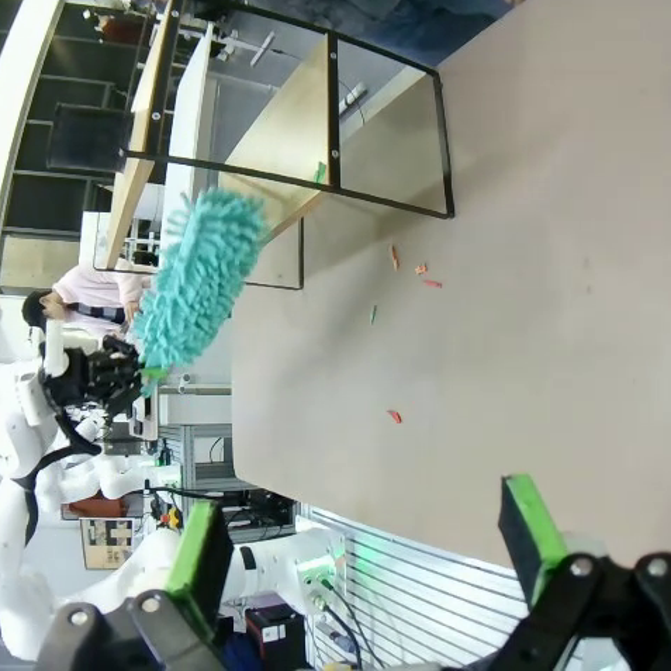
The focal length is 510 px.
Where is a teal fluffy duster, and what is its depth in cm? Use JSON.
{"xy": [221, 231], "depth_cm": 53.0}
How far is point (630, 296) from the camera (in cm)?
36.7
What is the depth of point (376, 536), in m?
0.907
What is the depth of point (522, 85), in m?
0.465
